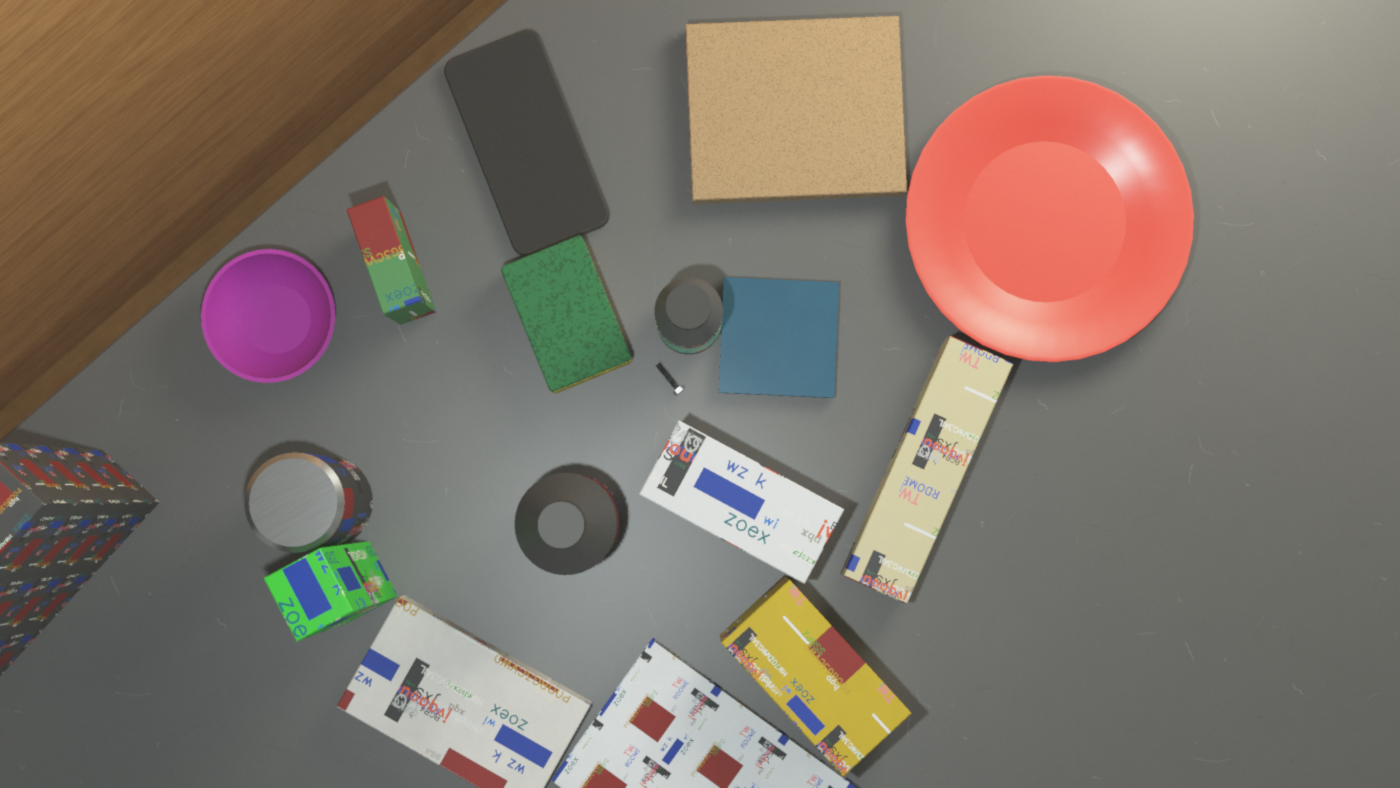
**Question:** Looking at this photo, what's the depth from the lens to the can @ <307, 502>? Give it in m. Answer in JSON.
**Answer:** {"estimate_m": 1.28}

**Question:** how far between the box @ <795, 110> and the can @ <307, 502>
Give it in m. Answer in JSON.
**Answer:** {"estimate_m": 0.44}

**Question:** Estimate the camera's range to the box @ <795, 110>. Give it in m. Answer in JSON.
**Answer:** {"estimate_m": 1.40}

